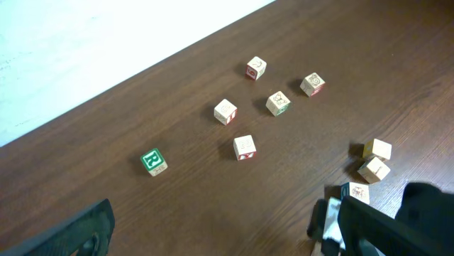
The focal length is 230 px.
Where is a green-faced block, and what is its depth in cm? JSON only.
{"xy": [153, 160], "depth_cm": 37.2}
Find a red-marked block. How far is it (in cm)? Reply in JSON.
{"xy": [244, 148], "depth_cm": 38.8}
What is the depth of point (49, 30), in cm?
32.3
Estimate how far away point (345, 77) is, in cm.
50.4
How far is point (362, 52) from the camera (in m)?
0.541
